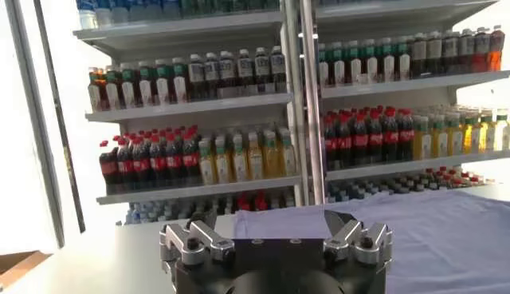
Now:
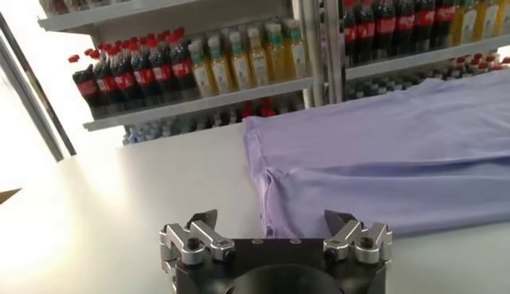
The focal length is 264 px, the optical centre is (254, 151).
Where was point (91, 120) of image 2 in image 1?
[104, 195]
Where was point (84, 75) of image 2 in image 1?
[109, 157]
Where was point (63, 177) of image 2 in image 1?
[87, 246]
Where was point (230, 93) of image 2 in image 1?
[228, 184]
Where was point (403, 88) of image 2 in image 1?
[380, 190]
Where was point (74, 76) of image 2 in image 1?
[100, 157]
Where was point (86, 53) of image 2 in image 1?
[114, 139]
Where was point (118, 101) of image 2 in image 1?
[131, 181]
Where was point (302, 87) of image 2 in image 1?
[292, 183]
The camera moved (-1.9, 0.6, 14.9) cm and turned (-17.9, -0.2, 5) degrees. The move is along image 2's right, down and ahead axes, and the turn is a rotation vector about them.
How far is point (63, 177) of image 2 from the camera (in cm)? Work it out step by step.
Same point in image 1: (87, 246)
Lens distortion: small
Corrected for the turn = (87, 246) rotated by (17.9, 0.2, -5) degrees = (104, 173)
Parallax in x = 104 - 63 = 41 px
Pixels from centre = 104 - 254 = -150 px
Depth = (focal length × move right - pixels from centre × move ahead) / parallax = (264 × (-1.9) - (-150) × 14.9) / 41 = (-501.6 - (-2235)) / 41 = 1733.4 / 41 = 42.3 cm
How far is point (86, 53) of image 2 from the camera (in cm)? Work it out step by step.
Same point in image 1: (114, 139)
Lens distortion: small
Corrected for the turn = (114, 139) rotated by (17.9, 0.2, -5) degrees = (103, 66)
Parallax in x = 103 - 86 = 17 px
Pixels from centre = 103 - 254 = -151 px
Depth = (focal length × move right - pixels from centre × move ahead) / parallax = (264 × (-1.9) - (-151) × 14.9) / 17 = (-501.6 - (-2249.9)) / 17 = 1748.3 / 17 = 102.8 cm
